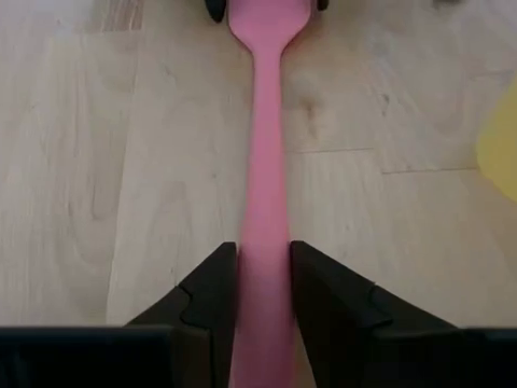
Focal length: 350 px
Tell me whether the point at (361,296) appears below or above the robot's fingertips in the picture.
Below.
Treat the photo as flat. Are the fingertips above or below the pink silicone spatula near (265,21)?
Below.
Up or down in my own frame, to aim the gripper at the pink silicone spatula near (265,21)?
Up.
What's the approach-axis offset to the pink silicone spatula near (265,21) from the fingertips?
Approx. 2.8 in.
